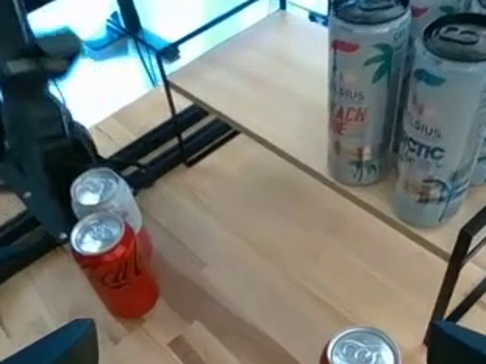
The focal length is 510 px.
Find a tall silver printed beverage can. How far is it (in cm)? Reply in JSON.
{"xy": [466, 41], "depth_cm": 31.0}
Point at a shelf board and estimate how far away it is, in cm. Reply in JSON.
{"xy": [255, 80], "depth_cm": 58.1}
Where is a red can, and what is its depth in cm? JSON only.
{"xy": [360, 361], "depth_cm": 37.9}
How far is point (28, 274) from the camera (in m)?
0.643
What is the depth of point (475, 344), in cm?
9.2
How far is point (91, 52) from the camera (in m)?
2.682
